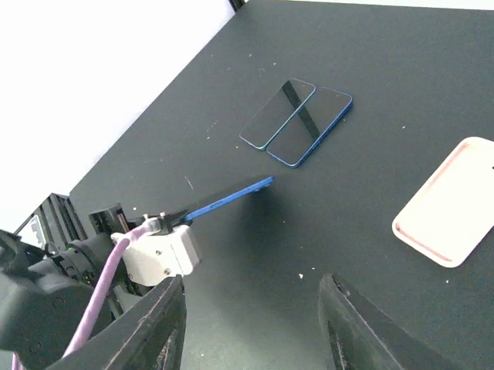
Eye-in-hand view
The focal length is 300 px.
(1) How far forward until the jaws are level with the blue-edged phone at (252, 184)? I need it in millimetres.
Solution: 365 mm.
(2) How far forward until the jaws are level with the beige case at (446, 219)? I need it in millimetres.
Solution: 211 mm.
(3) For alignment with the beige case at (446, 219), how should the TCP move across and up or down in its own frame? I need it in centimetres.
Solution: Right by 21.5 cm and down by 10.4 cm.
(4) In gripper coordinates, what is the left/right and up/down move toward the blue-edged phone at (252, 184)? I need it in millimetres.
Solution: Right by 4 mm and down by 138 mm.
